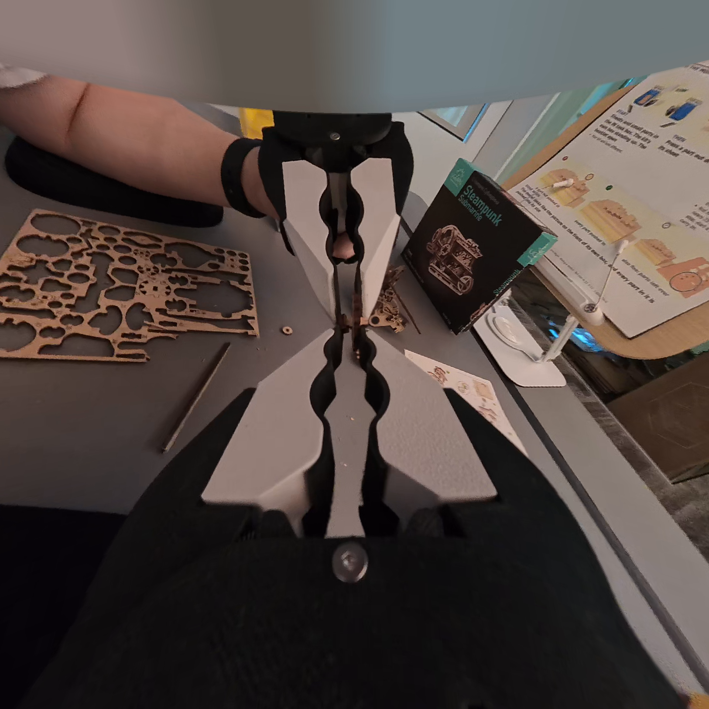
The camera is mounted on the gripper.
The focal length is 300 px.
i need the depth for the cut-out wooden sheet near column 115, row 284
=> 248 mm
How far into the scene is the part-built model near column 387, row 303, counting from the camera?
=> 362 mm
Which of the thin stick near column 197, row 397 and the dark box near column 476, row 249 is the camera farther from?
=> the dark box
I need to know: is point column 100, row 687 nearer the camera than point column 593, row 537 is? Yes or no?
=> yes
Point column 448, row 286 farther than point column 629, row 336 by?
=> 135 mm
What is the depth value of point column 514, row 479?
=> 67 mm
